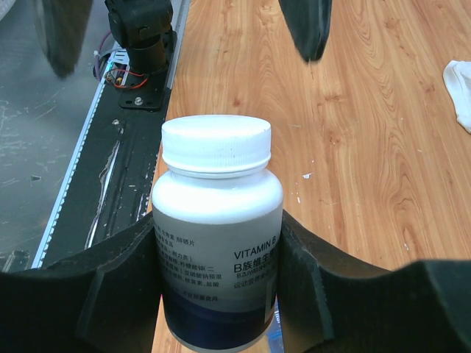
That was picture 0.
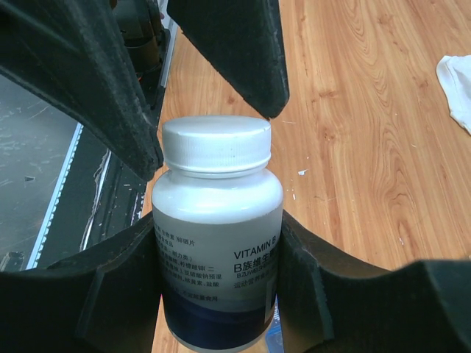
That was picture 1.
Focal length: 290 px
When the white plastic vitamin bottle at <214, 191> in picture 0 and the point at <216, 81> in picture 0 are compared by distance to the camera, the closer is the white plastic vitamin bottle at <214, 191> in picture 0.
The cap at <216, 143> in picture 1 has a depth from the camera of 8.7 cm.
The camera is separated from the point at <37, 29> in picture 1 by 7.6 cm.
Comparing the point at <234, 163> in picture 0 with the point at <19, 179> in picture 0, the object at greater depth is the point at <19, 179> in picture 0.
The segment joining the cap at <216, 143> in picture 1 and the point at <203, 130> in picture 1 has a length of 0.7 cm.
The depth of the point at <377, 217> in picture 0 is 39.6 cm.
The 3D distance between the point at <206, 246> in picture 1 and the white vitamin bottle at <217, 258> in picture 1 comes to 0.5 cm.
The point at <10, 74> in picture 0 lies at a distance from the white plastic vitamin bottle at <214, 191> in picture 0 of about 59.6 cm.
